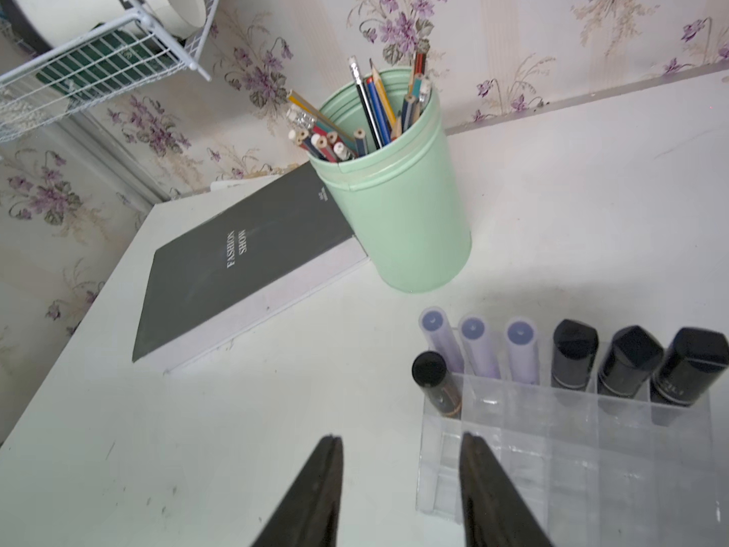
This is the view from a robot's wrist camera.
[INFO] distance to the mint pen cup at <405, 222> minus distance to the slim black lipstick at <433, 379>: 0.076 m
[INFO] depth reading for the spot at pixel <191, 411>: 0.371 m
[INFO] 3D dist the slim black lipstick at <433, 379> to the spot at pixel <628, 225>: 0.241 m
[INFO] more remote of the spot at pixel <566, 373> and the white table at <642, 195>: the white table at <642, 195>
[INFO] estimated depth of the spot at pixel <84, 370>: 0.477 m
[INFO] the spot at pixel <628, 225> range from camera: 0.283 m
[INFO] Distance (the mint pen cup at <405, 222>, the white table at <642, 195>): 0.231 m
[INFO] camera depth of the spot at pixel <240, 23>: 0.441 m
